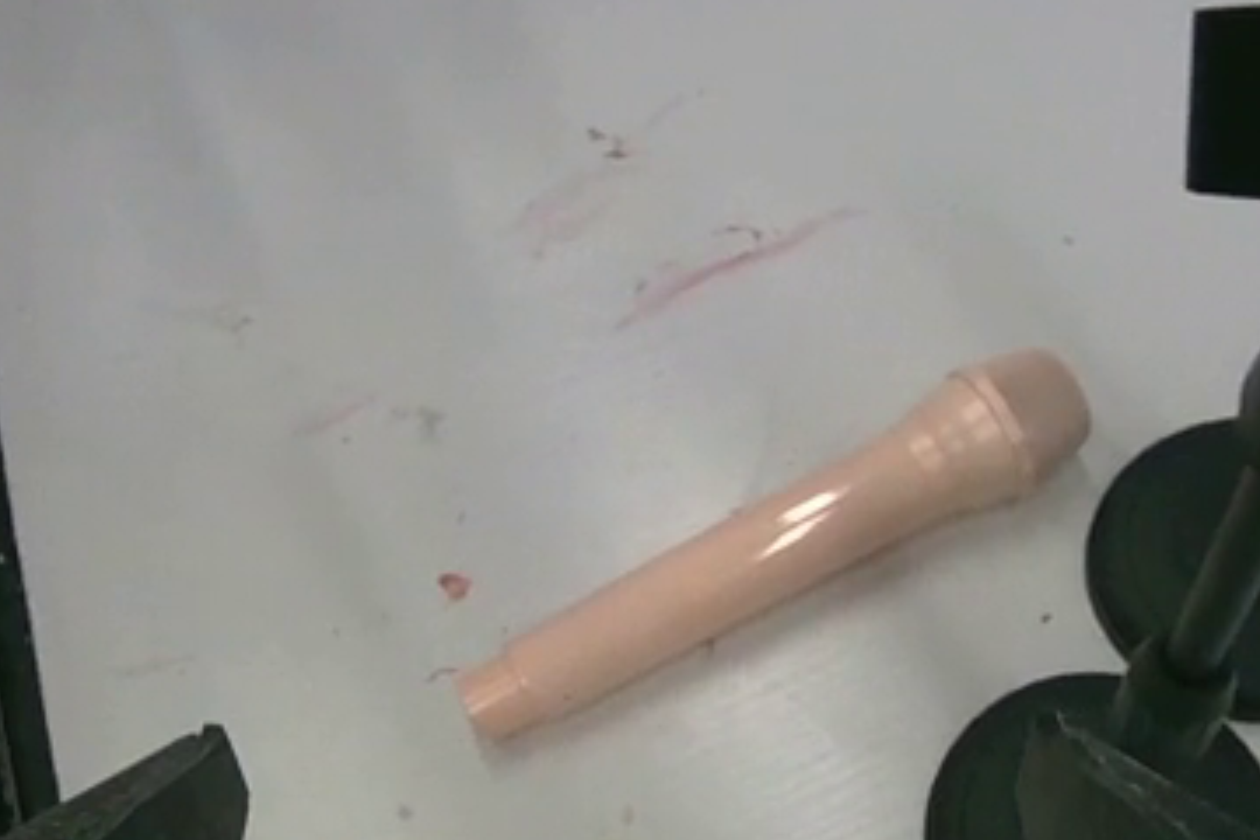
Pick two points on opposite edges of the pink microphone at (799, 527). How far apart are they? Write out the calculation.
Physical size ≈ 23.0 cm
Opposite edges: (463, 696), (1076, 389)
Apparent size = √((1076 - 463)² + (696 - 389)²) = 686 px
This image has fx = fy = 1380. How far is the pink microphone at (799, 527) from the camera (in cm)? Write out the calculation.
Depth = focal length · physical size / apparent size = 1380 · 23.0 / 686 = 46.3 cm
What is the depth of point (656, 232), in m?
0.567
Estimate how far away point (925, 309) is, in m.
0.533
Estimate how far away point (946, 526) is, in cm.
49.1
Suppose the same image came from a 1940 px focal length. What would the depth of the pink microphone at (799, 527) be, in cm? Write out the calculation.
Depth = focal length · physical size / apparent size = 1940 · 23.0 / 686 = 65.0 cm
